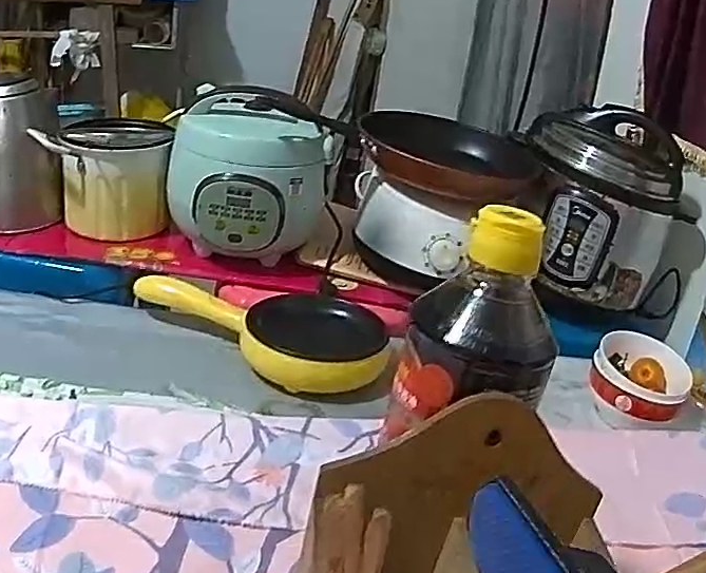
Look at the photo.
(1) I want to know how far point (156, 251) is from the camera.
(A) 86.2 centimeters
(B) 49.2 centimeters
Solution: (A)
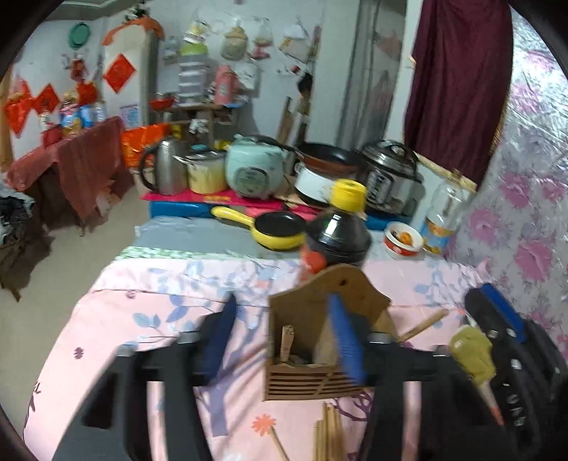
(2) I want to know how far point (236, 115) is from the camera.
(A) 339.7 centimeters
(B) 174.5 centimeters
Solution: (B)
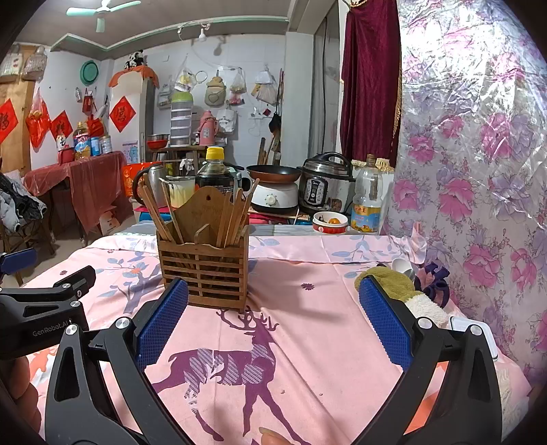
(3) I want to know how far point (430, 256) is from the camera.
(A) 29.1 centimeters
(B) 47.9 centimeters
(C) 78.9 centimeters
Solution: (B)
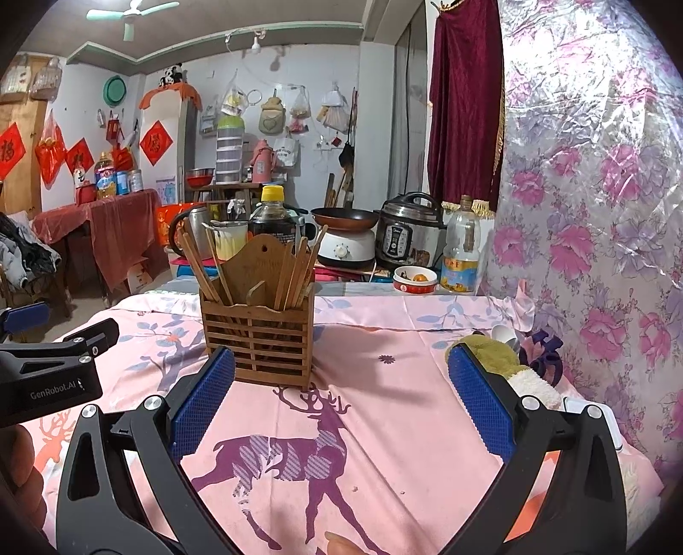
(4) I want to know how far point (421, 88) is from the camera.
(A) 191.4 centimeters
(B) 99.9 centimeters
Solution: (A)
